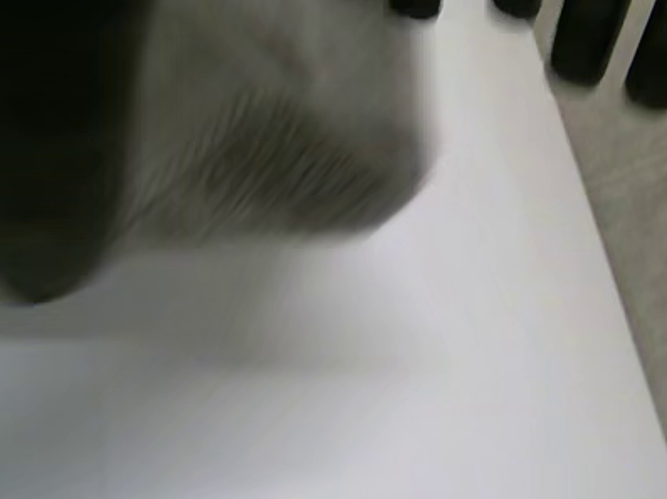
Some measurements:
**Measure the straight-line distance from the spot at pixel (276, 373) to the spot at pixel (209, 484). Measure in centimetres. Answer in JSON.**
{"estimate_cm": 5.6}

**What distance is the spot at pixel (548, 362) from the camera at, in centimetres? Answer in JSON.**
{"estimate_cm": 48.1}

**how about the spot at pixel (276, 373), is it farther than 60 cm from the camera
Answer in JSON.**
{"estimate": false}

